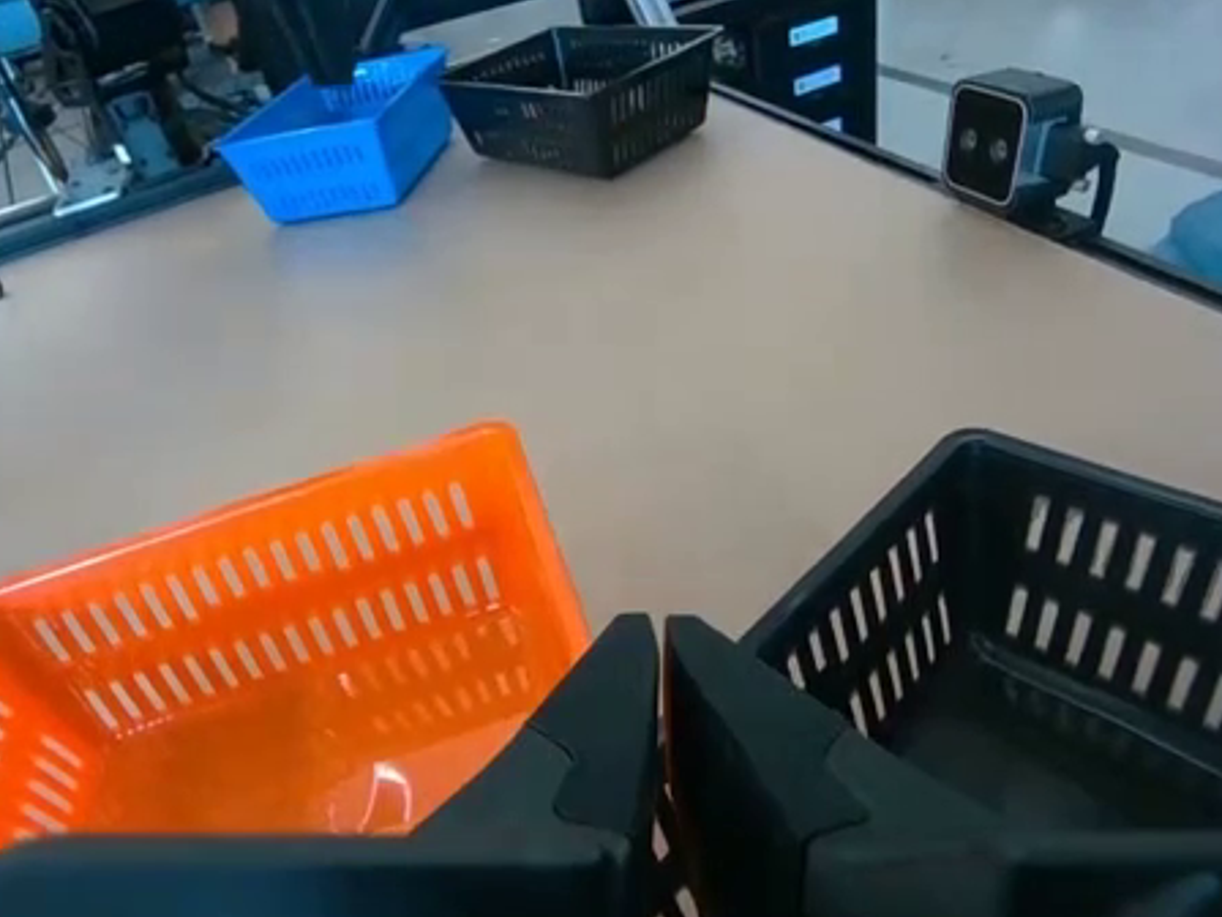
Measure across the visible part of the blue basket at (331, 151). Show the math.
True size ≈ 14.3 cm
Edge pixels: (236, 169), (448, 116)
Apparent size = √((448 − 236)² + (169 − 116)²) = 219 px
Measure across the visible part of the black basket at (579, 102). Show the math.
True size ≈ 16.0 cm
Edge pixels: (448, 102), (705, 102)
Apparent size = 705 − 448 = 257 px
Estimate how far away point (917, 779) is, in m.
0.065
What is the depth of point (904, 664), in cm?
19.5
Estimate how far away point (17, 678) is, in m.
0.224
